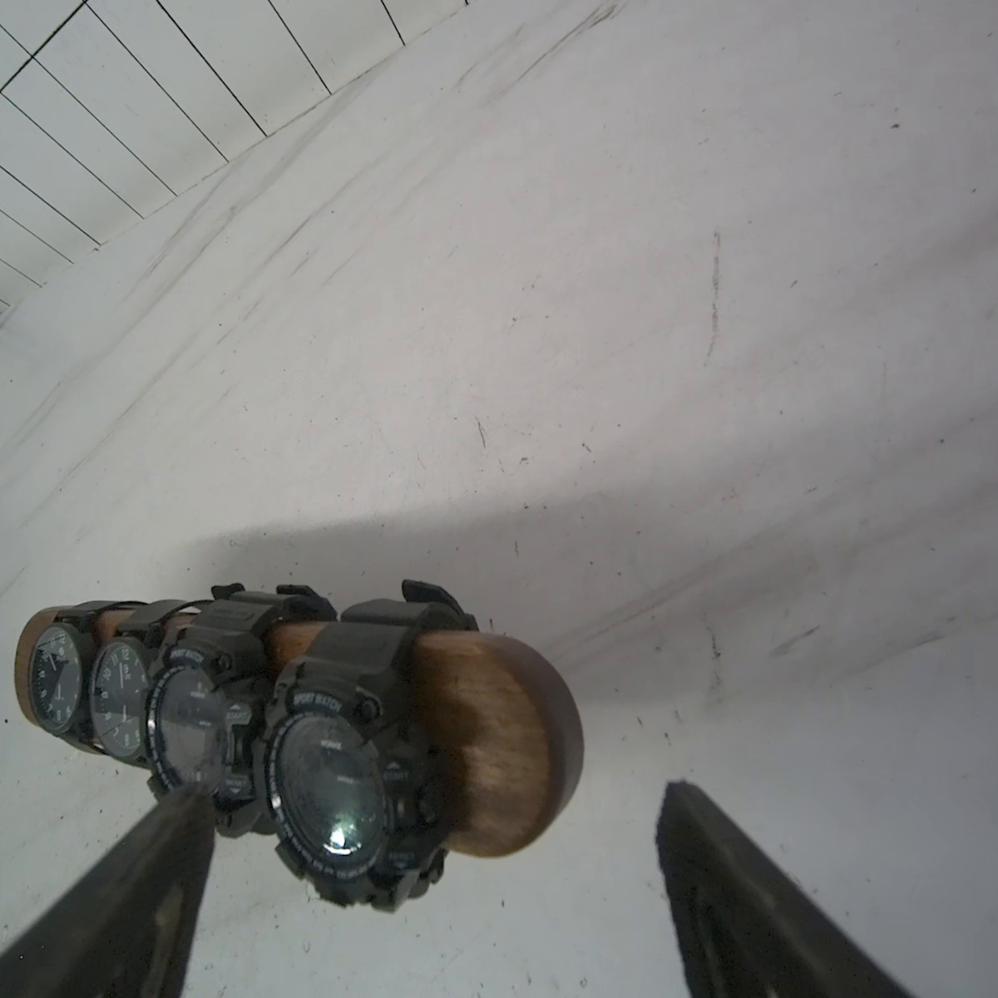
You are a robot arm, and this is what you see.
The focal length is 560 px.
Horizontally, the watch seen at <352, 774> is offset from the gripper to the left.
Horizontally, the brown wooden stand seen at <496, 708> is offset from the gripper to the right.
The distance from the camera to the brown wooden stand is 14 cm.
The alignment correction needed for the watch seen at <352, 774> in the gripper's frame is 2 cm to the left and 3 cm down.
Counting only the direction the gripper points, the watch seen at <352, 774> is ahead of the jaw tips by 3 cm.
